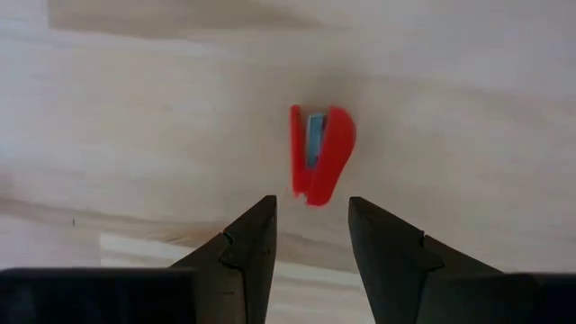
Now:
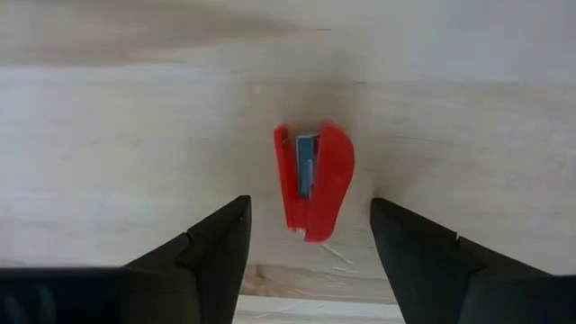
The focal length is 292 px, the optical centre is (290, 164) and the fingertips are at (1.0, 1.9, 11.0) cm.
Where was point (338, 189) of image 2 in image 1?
[338, 164]
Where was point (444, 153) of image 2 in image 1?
[430, 142]
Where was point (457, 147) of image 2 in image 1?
[442, 138]
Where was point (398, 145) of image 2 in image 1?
[392, 131]
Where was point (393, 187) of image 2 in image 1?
[384, 165]
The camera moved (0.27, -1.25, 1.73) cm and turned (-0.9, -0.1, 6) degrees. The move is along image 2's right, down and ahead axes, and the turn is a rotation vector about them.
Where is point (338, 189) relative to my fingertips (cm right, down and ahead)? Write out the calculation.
In image 1: (338, 164)
Lens distortion: small
With the camera's turn undone = (338, 164) rotated by (0.9, 0.1, -6) degrees = (338, 154)
Shift in y = 154 - 189 = -35 px
Pixels from centre = 154 - 164 = -10 px
Depth = (focal length × move down - pixels from centre × move ahead) / shift = (292 × (-1.25) - (-10) × 1.73) / (-35) = (-365 - (-17.3)) / (-35) = -347.7 / (-35) = 9.9 cm
Right of the camera = (x - centre x) × depth / focal length = (338 - 290) × 9.9 / 292 = 1.6 cm
Down from the camera = (y - centre y) × depth / focal length = (189 - 164) × 9.9 / 292 = 0.8 cm
Offset = (right, down, depth) - fingertips = (1.6, 0.8, 9.9) - (1.0, 1.9, 11.0) = (0.6, -1.1, -1.1) cm
Between the fingers? maybe
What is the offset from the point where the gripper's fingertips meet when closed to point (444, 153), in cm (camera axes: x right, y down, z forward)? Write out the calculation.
In image 1: (430, 142)
Lens distortion: small
With the camera's turn undone = (430, 142) rotated by (0.9, 0.1, -6) degrees = (428, 123)
Shift in y = 123 - 153 = -30 px
Pixels from centre = 123 - 164 = -41 px
Depth = (focal length × move down - pixels from centre × move ahead) / shift = (292 × (-1.25) - (-41) × 1.73) / (-30) = (-365 - (-70.93)) / (-30) = -294.07 / (-30) = 9.8 cm
Right of the camera = (x - centre x) × depth / focal length = (444 - 290) × 9.8 / 292 = 5.2 cm
Down from the camera = (y - centre y) × depth / focal length = (153 - 164) × 9.8 / 292 = -0.4 cm
Offset = (right, down, depth) - fingertips = (5.2, -0.4, 9.8) - (1.0, 1.9, 11.0) = (4.2, -2.3, -1.2) cm
Between the fingers? no
